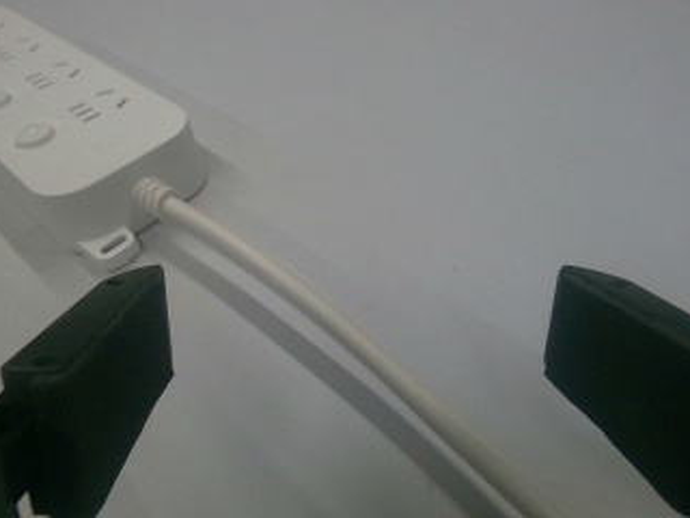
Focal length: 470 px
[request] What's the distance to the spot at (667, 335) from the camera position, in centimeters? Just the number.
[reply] 7.3
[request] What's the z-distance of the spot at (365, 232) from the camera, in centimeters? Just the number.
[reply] 19.2
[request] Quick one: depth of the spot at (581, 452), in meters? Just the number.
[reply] 0.139
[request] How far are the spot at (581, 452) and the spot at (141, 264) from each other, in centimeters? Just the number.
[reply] 16.2
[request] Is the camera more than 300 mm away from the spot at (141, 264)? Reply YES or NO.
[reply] NO
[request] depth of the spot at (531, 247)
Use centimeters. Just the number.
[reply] 18.9
